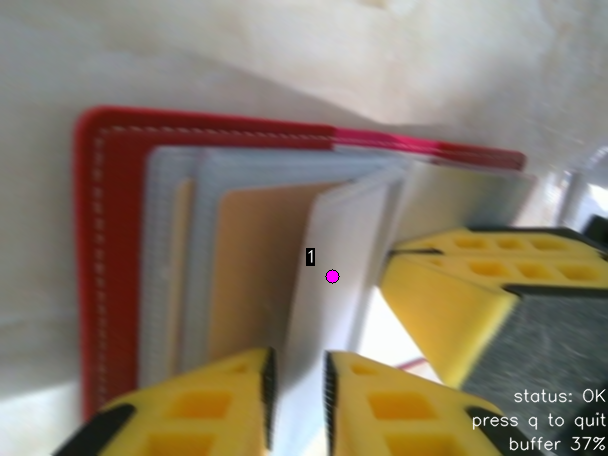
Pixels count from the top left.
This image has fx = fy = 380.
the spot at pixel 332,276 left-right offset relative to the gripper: right by 0.008m
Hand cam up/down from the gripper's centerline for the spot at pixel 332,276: up
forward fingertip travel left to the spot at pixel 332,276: 0.015m
